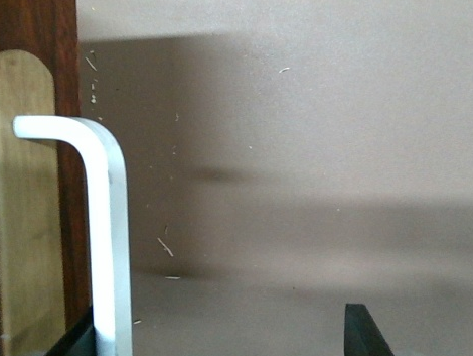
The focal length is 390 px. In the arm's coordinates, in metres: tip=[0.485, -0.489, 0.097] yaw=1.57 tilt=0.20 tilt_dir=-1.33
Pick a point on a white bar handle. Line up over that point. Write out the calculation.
White bar handle: pixel (109, 253)
Going straight down, the gripper lands at: (270, 235)
Error right in the image ≈ -0.027 m
Error up in the image ≈ 0.041 m (as if seen from straight overhead; perspective puts the point's pixel below the landing spot)
Image right, in the arm's axes = (cos(yaw), sin(yaw)) = (cos(1.57), sin(1.57)) = (0.001, 1.000)
Image up, in the arm's axes = (-sin(yaw), cos(yaw)) = (-1.000, 0.001)
Move = error right · image right + error up · image up = -0.027 · (0.001, 1.000) + 0.041 · (-1.000, 0.001) = (-0.041, -0.027) m
New position = tip + move = (0.485, -0.489) + (-0.041, -0.027) = (0.444, -0.516) m
Length of the move = √((-0.041)² + (-0.027)²) = 0.049 m
Lined up before the move (within 0.02 m)? 0.049 ≥ 0.02, so no
